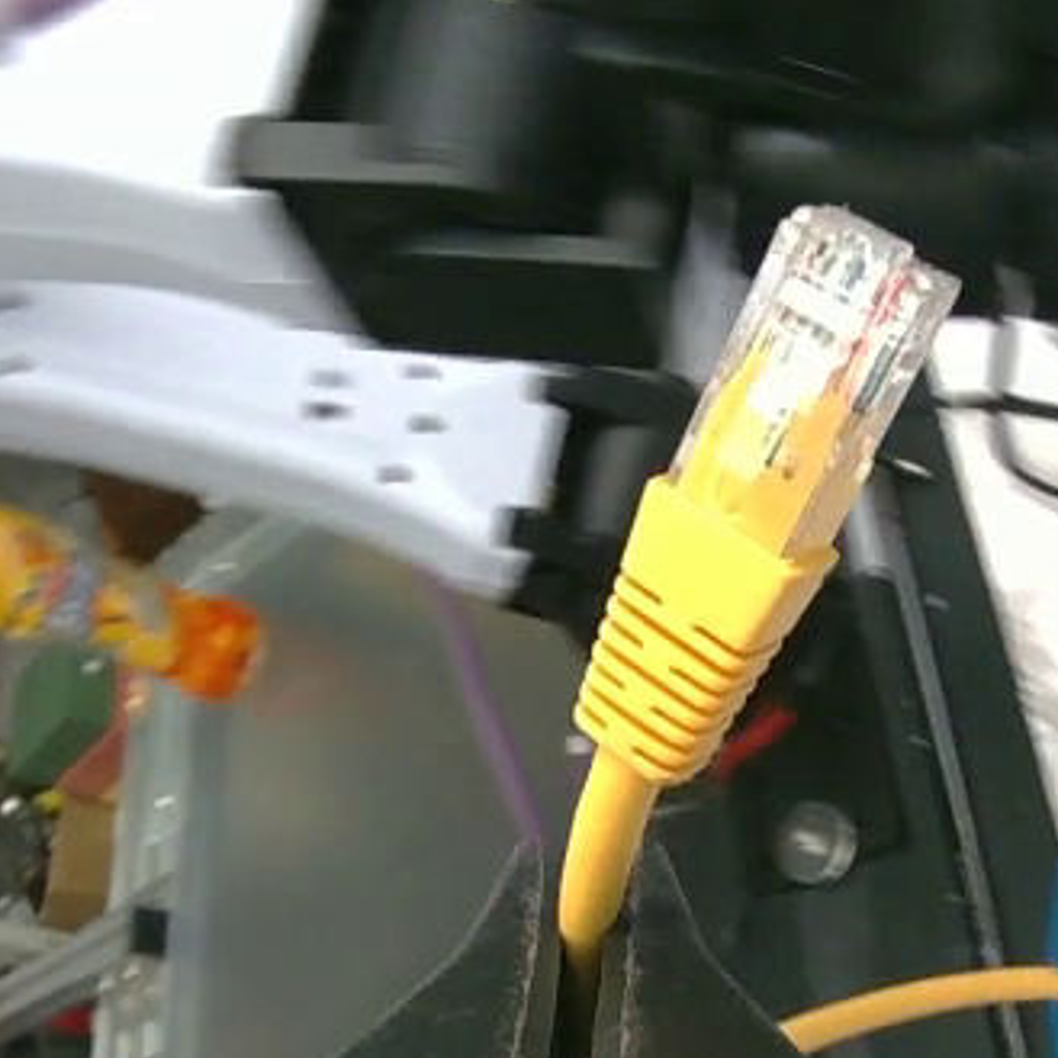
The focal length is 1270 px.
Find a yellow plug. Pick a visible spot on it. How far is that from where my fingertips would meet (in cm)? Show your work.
Where the fingertips would meet: at (600, 865), depth ≈ 14.9 cm
Yellow plug: at (731, 545), depth ≈ 8.9 cm
Forward = object depth − fingertip depth = 8.9 − 14.9 = -6.0 cm
Right of the fingertips ≈ 1.2 cm
Down from the fingertips ≈ -3.0 cm
Total distance = √(forward² + right² + down²) = √((-6.0)² + 1.2² + (-3.0)²) = 6.8 cm
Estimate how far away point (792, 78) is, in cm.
19.0
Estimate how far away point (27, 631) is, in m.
0.714
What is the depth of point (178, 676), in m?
0.764
